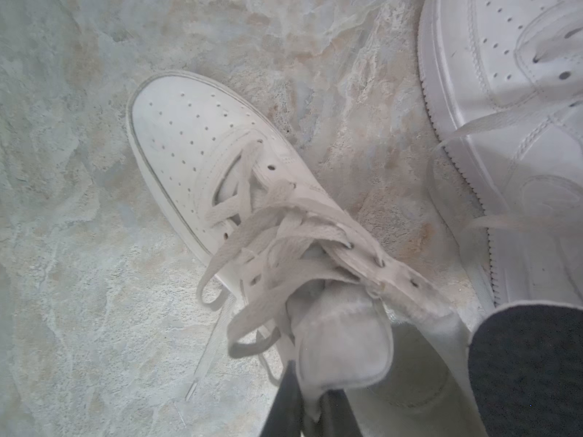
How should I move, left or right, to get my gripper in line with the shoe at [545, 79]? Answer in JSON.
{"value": "right"}
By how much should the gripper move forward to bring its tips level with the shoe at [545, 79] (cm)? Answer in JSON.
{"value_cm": 7.7}
